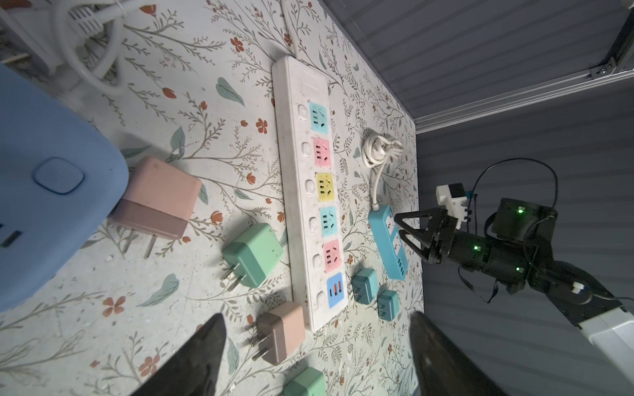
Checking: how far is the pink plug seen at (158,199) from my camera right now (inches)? 5.9
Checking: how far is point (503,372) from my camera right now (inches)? 23.4
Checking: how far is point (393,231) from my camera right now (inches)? 17.5
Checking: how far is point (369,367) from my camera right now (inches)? 15.6
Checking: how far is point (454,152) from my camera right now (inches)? 29.2
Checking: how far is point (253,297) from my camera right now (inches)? 9.0
